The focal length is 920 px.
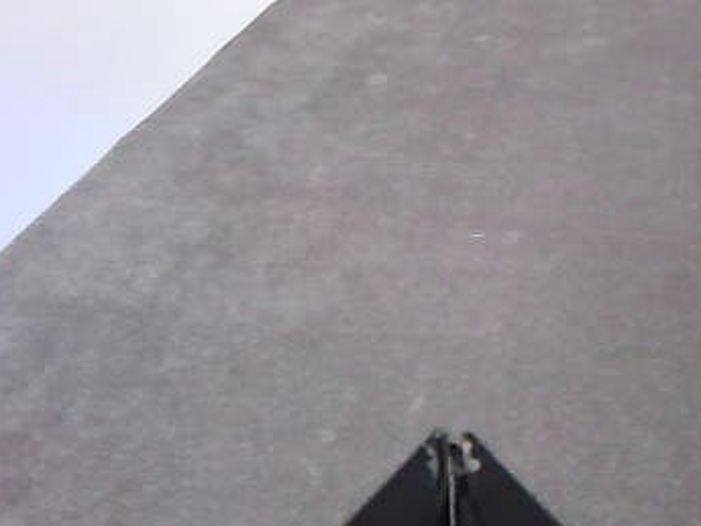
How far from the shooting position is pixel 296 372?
352 millimetres

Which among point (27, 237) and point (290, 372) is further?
point (27, 237)

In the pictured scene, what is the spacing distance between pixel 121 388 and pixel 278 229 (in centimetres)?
12.2

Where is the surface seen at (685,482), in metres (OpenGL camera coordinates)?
(0.101, -0.067, -0.271)

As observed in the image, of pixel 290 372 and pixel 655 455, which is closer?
pixel 655 455

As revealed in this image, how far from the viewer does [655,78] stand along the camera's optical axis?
0.535m

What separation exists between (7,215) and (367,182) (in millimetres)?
581

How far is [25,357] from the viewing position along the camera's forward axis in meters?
0.392

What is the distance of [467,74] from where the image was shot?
59.2cm

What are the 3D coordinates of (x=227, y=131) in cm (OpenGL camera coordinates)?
(-7.3, 7.9, -57.1)

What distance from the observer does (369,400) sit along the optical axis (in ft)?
1.083

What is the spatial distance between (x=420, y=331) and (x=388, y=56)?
13.09 inches

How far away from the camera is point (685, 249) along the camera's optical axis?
0.377 metres

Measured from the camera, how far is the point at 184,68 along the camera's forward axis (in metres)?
0.852

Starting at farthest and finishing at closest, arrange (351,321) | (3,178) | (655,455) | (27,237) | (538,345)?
(3,178), (27,237), (351,321), (538,345), (655,455)

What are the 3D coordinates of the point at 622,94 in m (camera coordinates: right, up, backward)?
(0.156, 0.097, -0.522)

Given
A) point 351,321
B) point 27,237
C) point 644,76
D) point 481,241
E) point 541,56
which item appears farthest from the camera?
point 541,56

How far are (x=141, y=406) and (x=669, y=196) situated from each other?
0.811 feet

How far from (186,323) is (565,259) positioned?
0.161m

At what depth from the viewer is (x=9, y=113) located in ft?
2.971

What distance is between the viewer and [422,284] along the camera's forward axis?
389 mm

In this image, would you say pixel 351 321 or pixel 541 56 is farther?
pixel 541 56

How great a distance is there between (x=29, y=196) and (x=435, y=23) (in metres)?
0.459
